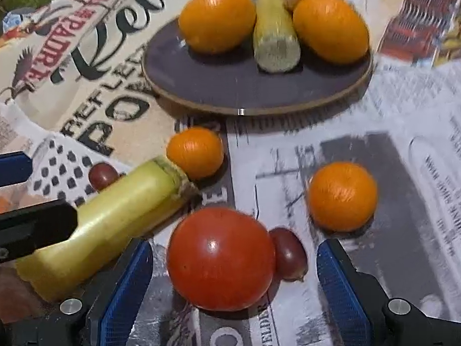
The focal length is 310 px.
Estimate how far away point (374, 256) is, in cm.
14.8
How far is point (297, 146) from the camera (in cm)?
19.5
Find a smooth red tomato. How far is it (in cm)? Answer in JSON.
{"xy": [220, 256], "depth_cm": 12.0}
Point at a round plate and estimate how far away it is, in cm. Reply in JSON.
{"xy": [229, 83], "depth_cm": 23.6}
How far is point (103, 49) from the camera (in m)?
0.315
